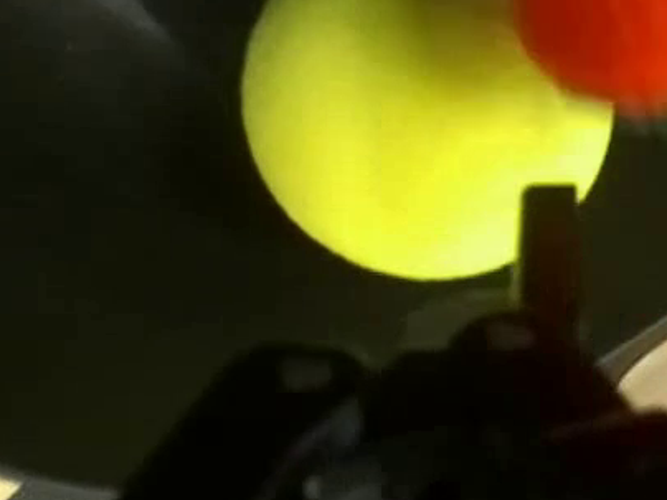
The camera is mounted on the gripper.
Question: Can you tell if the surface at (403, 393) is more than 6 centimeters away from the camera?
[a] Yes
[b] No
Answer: [a]

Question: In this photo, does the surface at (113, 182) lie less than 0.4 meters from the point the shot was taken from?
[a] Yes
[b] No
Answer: [a]

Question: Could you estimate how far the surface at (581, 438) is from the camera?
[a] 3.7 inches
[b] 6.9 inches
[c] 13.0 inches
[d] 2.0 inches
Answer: [a]

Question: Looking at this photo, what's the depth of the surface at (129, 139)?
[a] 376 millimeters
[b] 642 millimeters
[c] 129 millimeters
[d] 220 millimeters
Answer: [d]

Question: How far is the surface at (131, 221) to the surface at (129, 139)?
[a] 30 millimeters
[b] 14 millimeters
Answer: [b]

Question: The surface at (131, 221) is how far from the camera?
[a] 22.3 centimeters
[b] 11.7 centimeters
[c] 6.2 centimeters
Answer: [a]

